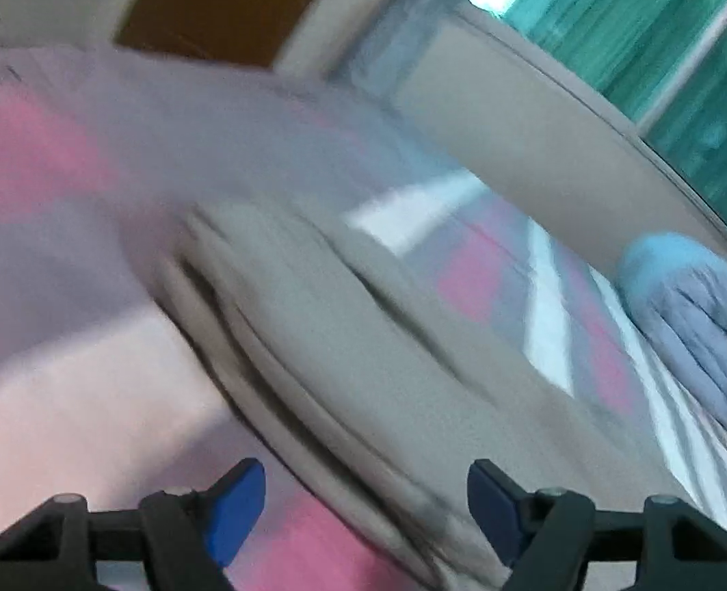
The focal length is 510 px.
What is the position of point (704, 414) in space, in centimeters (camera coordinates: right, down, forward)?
(60.0, 19.4, 74.5)

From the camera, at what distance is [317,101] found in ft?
2.445

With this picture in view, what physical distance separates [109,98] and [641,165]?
1637mm

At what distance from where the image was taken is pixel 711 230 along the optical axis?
4.940 ft

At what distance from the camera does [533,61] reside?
1.480 metres

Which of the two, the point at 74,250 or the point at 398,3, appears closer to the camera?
the point at 74,250

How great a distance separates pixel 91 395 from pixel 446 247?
0.418 metres

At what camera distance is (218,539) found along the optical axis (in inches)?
3.97

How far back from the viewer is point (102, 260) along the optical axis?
196 millimetres

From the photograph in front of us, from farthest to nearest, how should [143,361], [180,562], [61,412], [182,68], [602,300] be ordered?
[602,300]
[182,68]
[143,361]
[61,412]
[180,562]

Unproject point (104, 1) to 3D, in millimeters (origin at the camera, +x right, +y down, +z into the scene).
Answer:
(-917, -1080, 1452)

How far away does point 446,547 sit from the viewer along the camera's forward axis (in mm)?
159

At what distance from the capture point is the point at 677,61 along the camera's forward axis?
140.8 cm

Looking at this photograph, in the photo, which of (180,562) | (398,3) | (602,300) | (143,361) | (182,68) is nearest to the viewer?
(180,562)

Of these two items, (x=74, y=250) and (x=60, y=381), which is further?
(x=74, y=250)

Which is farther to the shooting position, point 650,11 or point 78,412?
point 650,11

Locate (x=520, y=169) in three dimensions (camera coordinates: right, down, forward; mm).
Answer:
(501, -411, 1575)

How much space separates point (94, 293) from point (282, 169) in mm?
257

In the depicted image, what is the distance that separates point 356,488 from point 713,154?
188.5cm

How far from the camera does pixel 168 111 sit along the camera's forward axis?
0.372 meters

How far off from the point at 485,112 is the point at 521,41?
0.279 metres

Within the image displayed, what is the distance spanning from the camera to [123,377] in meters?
0.156

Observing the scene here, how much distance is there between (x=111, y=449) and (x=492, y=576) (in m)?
0.131
